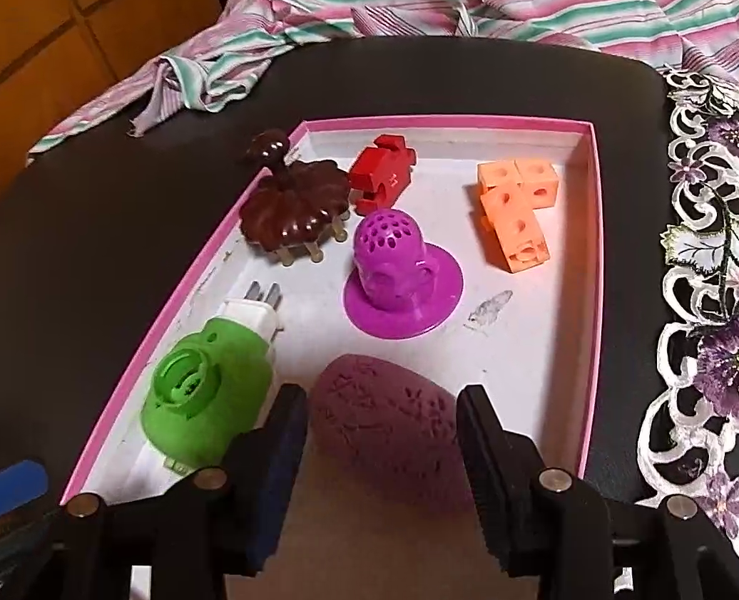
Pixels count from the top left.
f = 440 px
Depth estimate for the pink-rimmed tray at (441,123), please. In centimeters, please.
24.3
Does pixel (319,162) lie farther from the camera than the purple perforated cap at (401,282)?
yes
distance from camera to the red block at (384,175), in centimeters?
23.1
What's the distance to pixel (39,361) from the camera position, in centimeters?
25.9
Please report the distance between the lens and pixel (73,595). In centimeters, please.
4.3
